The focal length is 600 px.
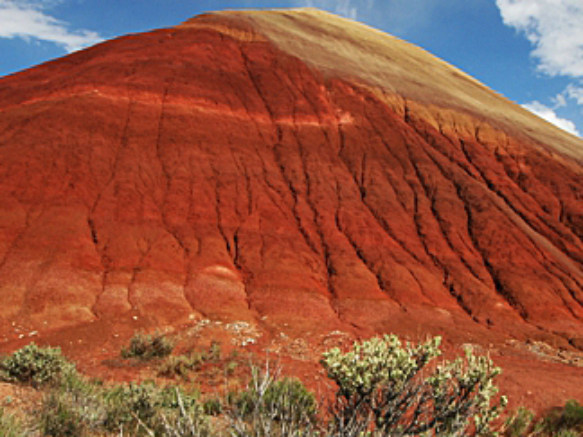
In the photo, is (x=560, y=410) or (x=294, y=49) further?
(x=294, y=49)

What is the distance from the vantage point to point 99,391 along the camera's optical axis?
30.7ft

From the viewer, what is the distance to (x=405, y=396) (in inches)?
148

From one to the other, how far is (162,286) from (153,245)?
260 centimetres

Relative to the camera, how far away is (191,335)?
1913 cm

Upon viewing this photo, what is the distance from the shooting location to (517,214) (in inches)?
1174

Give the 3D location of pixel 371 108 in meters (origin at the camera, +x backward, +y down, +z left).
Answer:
(-34.37, -6.28, -4.78)

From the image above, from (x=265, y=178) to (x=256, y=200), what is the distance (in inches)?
68.7

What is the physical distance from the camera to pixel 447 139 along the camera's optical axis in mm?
34089

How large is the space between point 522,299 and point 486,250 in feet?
11.3

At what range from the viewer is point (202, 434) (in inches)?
177

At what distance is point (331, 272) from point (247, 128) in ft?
33.1

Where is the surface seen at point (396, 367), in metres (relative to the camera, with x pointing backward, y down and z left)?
(-3.83, 0.98, -0.71)

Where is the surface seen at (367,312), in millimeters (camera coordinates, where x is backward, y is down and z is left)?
(-22134, 3519, -2970)

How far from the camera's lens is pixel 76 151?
1080 inches

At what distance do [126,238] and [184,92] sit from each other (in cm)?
1042

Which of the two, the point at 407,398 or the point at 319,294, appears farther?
the point at 319,294

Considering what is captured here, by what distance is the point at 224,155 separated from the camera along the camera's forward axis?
2913 centimetres

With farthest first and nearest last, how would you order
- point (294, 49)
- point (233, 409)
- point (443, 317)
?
point (294, 49) → point (443, 317) → point (233, 409)

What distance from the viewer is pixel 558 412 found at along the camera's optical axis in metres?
10.1

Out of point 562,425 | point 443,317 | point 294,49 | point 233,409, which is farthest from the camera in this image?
point 294,49

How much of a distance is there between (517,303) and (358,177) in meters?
10.3

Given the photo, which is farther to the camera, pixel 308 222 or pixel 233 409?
pixel 308 222
